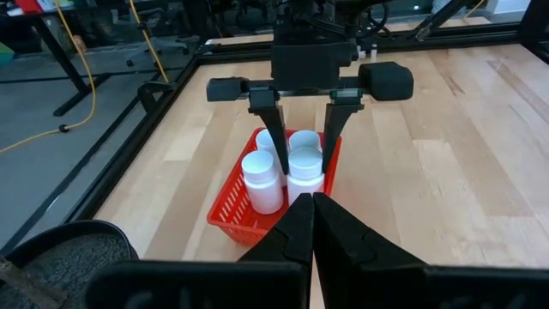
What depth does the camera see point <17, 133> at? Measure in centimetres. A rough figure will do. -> Roughly 233 centimetres
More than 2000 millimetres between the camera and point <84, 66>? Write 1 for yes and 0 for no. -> 1
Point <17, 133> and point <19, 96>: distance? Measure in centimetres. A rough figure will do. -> Roughly 88 centimetres
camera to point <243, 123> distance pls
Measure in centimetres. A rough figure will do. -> Roughly 49 centimetres
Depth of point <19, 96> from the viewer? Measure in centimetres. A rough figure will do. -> Roughly 289 centimetres
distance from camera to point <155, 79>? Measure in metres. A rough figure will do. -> Roughly 2.73 metres
